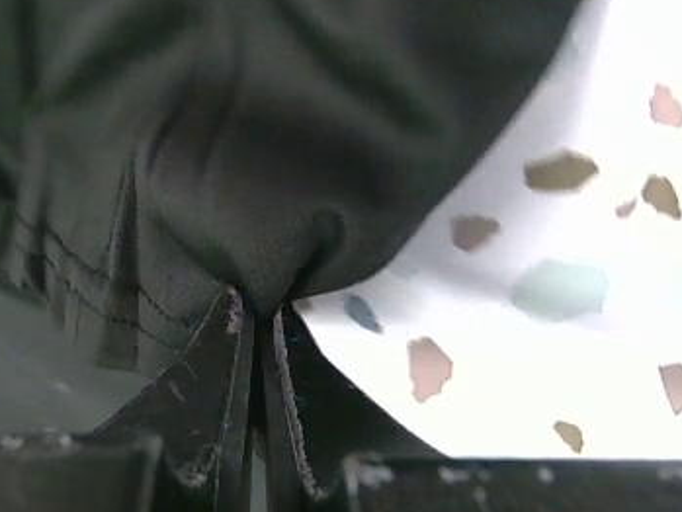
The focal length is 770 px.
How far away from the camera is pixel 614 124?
14.8cm

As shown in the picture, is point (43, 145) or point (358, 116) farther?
point (43, 145)

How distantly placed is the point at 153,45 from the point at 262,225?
1.95 inches

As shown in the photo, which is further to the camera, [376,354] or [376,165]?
[376,354]

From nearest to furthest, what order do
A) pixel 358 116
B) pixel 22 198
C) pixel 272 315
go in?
1. pixel 272 315
2. pixel 358 116
3. pixel 22 198

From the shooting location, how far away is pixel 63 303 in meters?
0.221

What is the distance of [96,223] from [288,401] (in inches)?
4.66

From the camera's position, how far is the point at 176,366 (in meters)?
0.104

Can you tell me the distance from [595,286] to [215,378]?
0.097 meters

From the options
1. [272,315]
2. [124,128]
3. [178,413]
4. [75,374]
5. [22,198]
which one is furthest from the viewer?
[75,374]

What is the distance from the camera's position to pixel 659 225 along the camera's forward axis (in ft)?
0.508

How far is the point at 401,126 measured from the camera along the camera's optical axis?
154 mm

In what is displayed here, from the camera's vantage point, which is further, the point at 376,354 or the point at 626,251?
the point at 376,354

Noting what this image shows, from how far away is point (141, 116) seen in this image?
0.174m

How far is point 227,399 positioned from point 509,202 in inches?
3.57

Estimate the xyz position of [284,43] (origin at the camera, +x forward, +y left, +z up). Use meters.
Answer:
(0.155, 0.012, 0.043)

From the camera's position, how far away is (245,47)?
0.521 feet

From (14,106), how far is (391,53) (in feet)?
0.342

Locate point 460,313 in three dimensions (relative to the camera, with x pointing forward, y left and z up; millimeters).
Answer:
(182, -27, -13)

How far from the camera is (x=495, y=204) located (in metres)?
0.165

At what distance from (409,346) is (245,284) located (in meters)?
0.056

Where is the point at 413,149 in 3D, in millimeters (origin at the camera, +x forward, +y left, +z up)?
(155, -14, 21)

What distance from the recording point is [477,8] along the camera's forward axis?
0.463 ft
